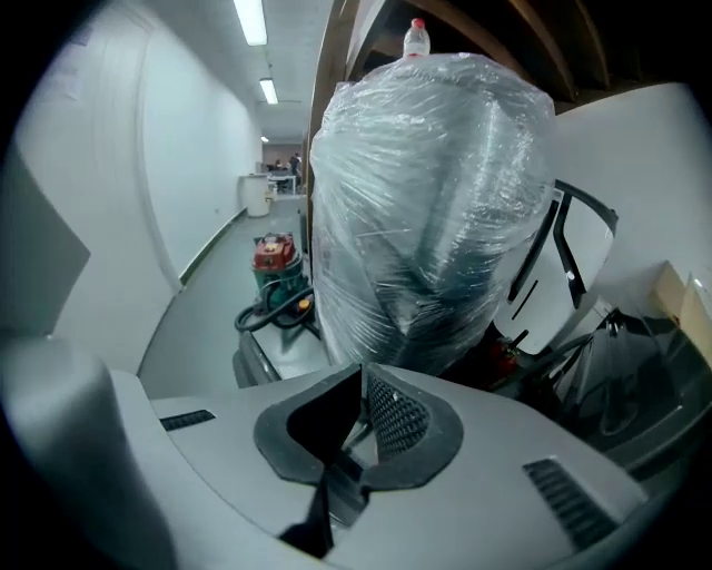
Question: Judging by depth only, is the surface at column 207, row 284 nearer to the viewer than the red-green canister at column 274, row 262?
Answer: No

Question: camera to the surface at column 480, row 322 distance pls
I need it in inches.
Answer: 14.3

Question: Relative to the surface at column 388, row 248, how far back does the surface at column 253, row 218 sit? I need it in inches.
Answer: 87.6

